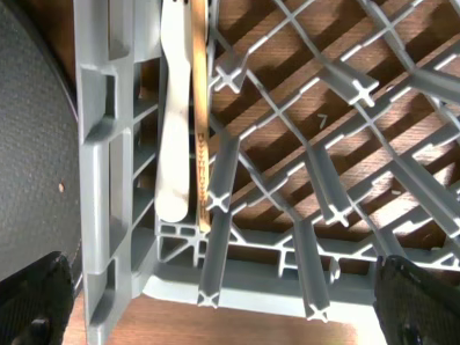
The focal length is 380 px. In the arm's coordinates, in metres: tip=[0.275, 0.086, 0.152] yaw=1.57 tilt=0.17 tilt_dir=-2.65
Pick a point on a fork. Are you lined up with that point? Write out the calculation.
Fork: at (173, 171)
Going straight down, the gripper lands at: (245, 126)
Error right in the image ≈ -0.045 m
Error up in the image ≈ -0.029 m
Image right, in the arm's axes = (cos(yaw), sin(yaw)) = (cos(1.57), sin(1.57)) = (0.001, 1.000)
Image up, in the arm's axes = (-sin(yaw), cos(yaw)) = (-1.000, 0.001)
Move = error right · image right + error up · image up = -0.045 · (0.001, 1.000) + (-0.029) · (-1.000, 0.001) = (0.029, -0.045) m
New position = tip + move = (0.275, 0.086) + (0.029, -0.045) = (0.304, 0.041) m
Length of the move = √(0.029² + (-0.045)²) = 0.054 m
Lined up (within 0.02 m)? 0.054 ≥ 0.02, so no
